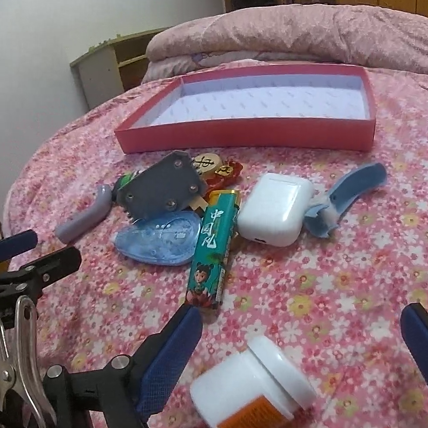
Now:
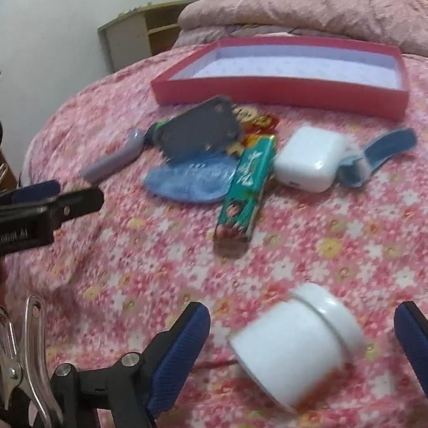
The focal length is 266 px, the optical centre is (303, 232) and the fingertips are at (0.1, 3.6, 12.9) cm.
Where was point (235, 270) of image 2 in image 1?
[209, 336]
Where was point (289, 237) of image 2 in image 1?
[259, 298]
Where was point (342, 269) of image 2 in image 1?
[315, 328]
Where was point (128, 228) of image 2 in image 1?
[104, 294]
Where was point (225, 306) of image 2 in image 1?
[204, 373]
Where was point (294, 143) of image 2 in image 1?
[257, 195]
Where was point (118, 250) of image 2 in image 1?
[98, 318]
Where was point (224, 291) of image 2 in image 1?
[201, 358]
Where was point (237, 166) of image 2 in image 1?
[201, 226]
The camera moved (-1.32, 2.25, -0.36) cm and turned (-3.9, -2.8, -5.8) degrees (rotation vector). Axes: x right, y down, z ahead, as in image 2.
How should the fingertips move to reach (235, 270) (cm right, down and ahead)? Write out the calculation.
Match in image 1: (209, 336)
Lens distortion: too large to triangulate
Depth by eye: about 14.4 cm
Right of the camera = (x - centre x) * depth / focal length = (235 - 303) * 14.4 / 266 = -3.7 cm
Down from the camera = (y - centre y) * depth / focal length = (270 - 232) * 14.4 / 266 = 2.1 cm
Offset = (right, down, depth) - fingertips = (-3.7, 2.1, 14.4) - (0.1, 3.6, 12.9) = (-3.8, -1.5, 1.5) cm
Between the fingers? no
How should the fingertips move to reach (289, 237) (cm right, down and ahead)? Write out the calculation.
Match in image 1: (259, 298)
Lens distortion: small
Corrected for the turn = (259, 298) rotated by (3.9, 2.8, 5.8) degrees = (267, 275)
Shift in y = 275 - 237 = 38 px
Pixels from centre = 275 - 232 = 43 px
Depth = (focal length * move down - pixels from centre * move ahead) / shift = (266 * 2.25 - 43 * (-0.36)) / 38 = (598.5 - (-15.48)) / 38 = 613.98 / 38 = 16.2 cm
Right of the camera = (x - centre x) * depth / focal length = (289 - 303) * 16.2 / 266 = -0.9 cm
Down from the camera = (y - centre y) * depth / focal length = (237 - 232) * 16.2 / 266 = 0.3 cm
Offset = (right, down, depth) - fingertips = (-0.9, 0.3, 16.2) - (0.1, 3.6, 12.9) = (-1.0, -3.3, 3.3) cm
Between the fingers? no
